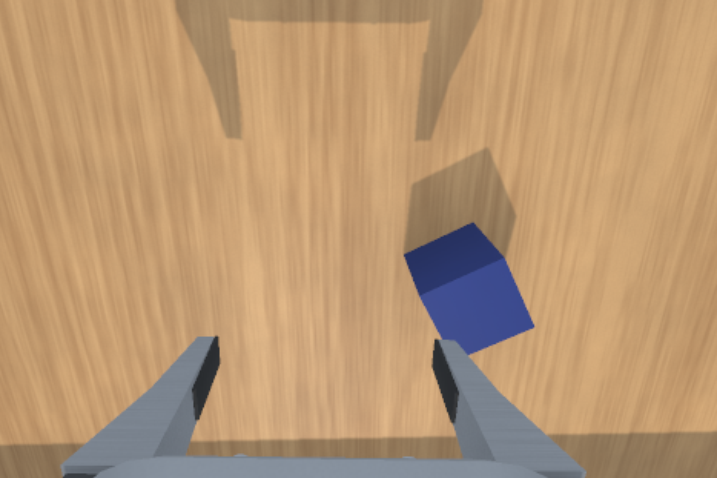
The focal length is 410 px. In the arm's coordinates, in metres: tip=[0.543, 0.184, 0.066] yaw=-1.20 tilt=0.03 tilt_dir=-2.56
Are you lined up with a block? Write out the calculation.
Block: pixel (469, 289)
Spot straight below the gripper: (327, 260)
Offset right in the picture ~ 0.060 m
Offset up in the picture ~ 0.007 m (measured parallel to the ground, though from here the point appears below the landing spot)
Picture right, in the arm's axes = (cos(yaw), sin(yaw)) = (cos(-1.20), sin(-1.20)) = (0.362, -0.932)
Picture up, in the arm's axes = (-sin(yaw), cos(yaw)) = (0.932, 0.362)
Move = offset right * picture right + offset up * picture up = 0.060 * (0.362, -0.932) + 0.007 * (0.932, 0.362) = (0.028, -0.053) m
Target = tip + move = (0.543, 0.184) + (0.028, -0.053) = (0.571, 0.131) m
Distance to move = sqrt(0.028**2 + (-0.053)**2) = 0.060 m
Lined up (within 0.02 m)? 0.060 >= 0.02, so no
